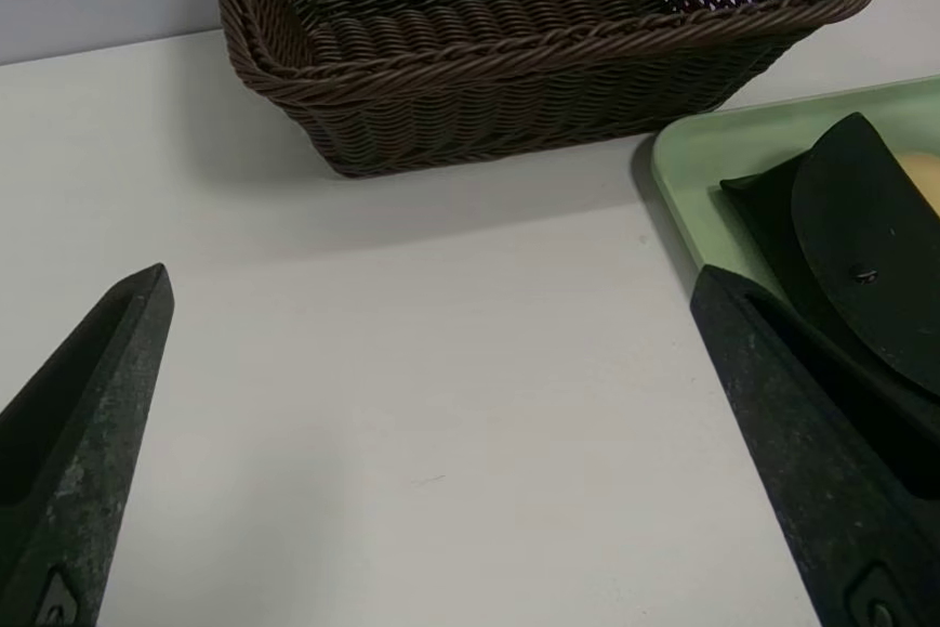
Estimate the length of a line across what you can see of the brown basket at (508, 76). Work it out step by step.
Real span ≈ 25.8 cm
Edge pixels: (228, 48), (785, 48)
Apparent span = 785 - 228 = 557 px
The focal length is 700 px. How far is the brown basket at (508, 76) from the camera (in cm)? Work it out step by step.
Distance from the camera = focal length × real span / apparent span = 700 × 25.8 / 557 = 32.4 cm
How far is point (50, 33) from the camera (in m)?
0.467
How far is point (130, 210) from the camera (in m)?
0.401
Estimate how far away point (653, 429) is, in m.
0.306
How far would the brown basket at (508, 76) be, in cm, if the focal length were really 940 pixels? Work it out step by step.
Distance from the camera = focal length × real span / apparent span = 940 × 25.8 / 557 = 43.5 cm
